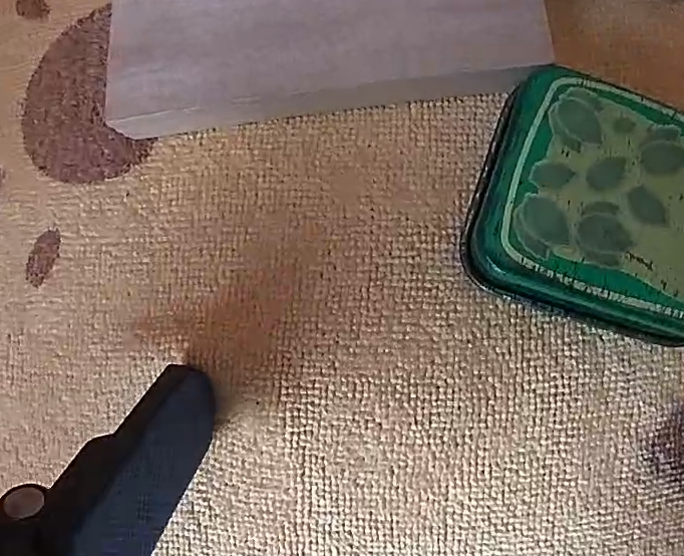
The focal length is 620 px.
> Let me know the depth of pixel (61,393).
12.5 cm
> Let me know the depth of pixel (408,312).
11.7 cm
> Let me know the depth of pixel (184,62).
11.1 cm
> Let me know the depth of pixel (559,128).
9.7 cm
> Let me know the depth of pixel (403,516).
11.5 cm
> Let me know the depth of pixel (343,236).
11.9 cm
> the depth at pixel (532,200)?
9.6 cm
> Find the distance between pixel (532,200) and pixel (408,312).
3.3 cm
